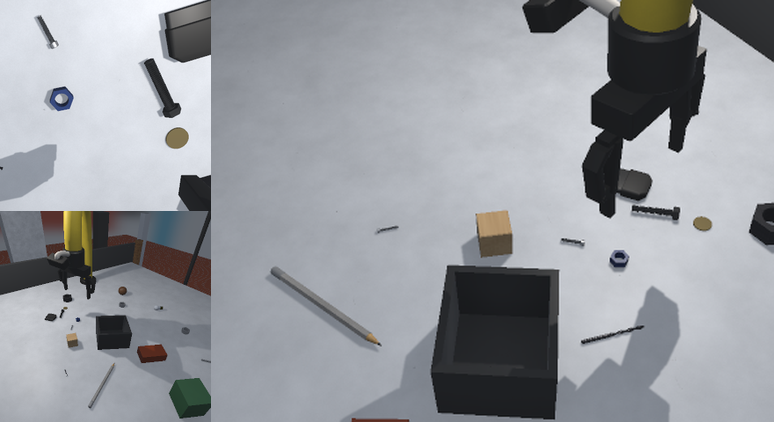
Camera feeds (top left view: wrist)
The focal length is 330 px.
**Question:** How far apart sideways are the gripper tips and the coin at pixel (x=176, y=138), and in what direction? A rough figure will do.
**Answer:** 9 centimetres to the right

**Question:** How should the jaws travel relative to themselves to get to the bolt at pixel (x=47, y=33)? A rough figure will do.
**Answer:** 2 centimetres to the left / 6 centimetres up / 11 centimetres forward

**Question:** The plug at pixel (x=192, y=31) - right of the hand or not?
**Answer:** yep

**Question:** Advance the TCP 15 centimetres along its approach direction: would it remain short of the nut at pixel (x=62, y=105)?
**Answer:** nope

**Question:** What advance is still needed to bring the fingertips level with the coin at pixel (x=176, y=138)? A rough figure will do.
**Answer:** 12 centimetres

